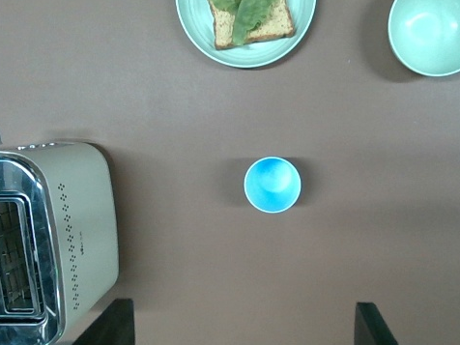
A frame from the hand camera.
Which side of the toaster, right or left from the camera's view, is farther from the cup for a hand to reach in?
left
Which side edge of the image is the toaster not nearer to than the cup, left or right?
right
